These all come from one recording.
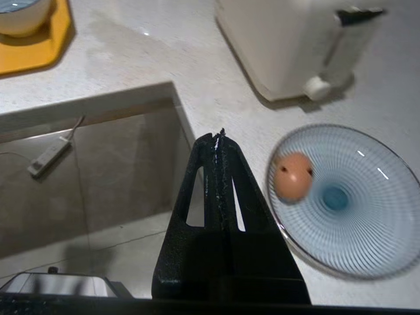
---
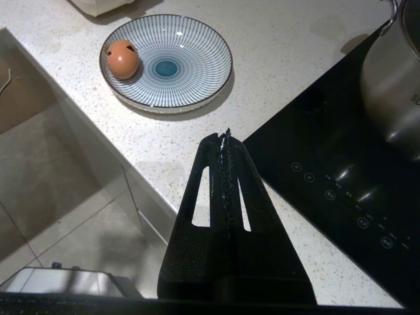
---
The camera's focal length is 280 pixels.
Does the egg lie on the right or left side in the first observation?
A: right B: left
A
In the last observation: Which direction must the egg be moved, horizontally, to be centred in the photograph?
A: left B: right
B
